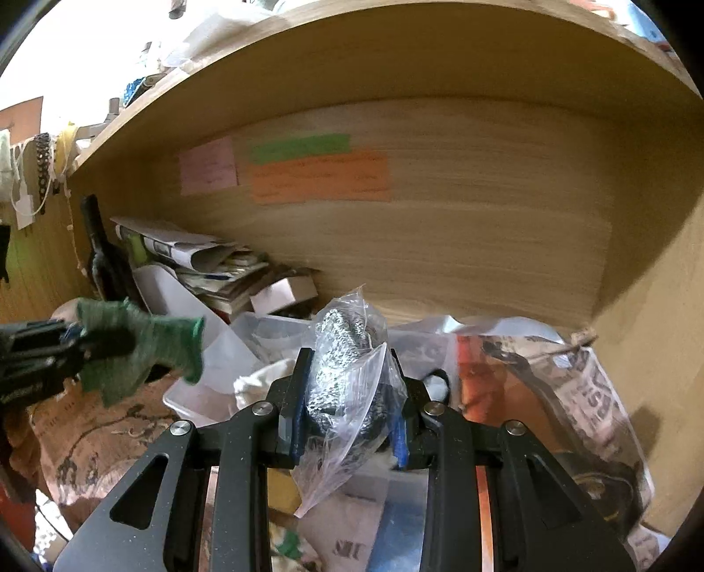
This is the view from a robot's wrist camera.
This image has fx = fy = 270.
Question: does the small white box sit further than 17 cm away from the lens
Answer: yes

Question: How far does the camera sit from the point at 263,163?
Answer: approximately 35.5 cm

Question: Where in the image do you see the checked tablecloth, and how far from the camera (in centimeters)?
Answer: no checked tablecloth in view

